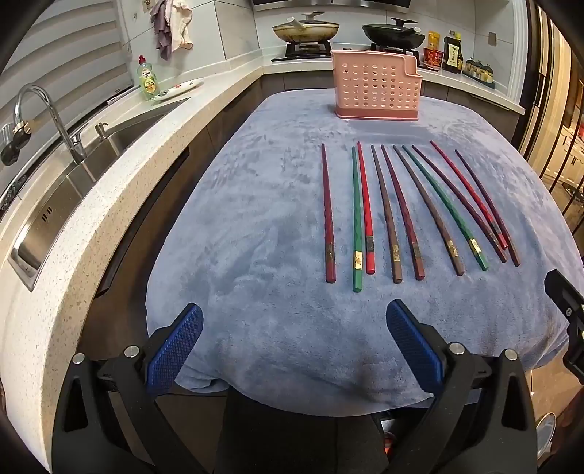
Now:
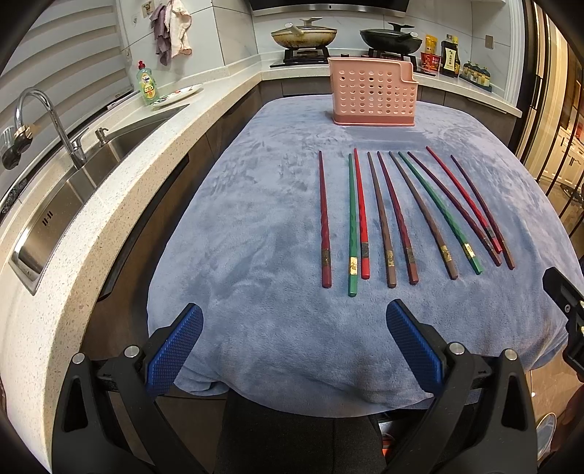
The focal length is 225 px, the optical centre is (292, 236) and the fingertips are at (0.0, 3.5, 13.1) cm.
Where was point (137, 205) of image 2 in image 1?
[136, 199]
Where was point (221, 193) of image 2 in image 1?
[221, 187]
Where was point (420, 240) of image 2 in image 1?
[426, 235]
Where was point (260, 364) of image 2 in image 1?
[261, 362]
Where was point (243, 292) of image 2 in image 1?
[244, 288]
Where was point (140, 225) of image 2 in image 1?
[139, 219]
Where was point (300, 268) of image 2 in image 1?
[303, 262]
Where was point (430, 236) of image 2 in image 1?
[436, 231]
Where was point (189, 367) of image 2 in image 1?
[189, 365]
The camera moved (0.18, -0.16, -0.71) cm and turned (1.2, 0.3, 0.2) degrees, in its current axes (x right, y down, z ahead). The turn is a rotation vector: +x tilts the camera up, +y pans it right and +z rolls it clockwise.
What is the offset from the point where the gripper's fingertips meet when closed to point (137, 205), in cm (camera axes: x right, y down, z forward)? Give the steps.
In image 1: (136, 199)
Lens distortion: too large to triangulate
Estimated depth ≈ 25.0 cm
Right of the camera ≈ -21.0 cm
Down from the camera ≈ -4.2 cm
Offset = (right, down, depth) − fingertips = (-21.0, -4.2, 25.0) − (0.0, 3.5, 13.1) = (-21.0, -7.7, 11.9) cm
Would closing now pinch that exact spot? no
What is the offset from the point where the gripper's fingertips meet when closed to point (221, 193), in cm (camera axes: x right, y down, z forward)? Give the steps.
In image 1: (221, 187)
Lens distortion: small
Without the rotation = (221, 187) rotated by (-1.2, -0.3, -0.2) degrees = (220, 192)
Shift in x = 220 − 221 = -1 px, too small to triangulate
Estimated depth ≈ 31.0 cm
Right of the camera ≈ -10.4 cm
Down from the camera ≈ -6.2 cm
Offset = (right, down, depth) − fingertips = (-10.4, -6.2, 31.0) − (0.0, 3.5, 13.1) = (-10.4, -9.7, 17.9) cm
Would closing now pinch that exact spot? no
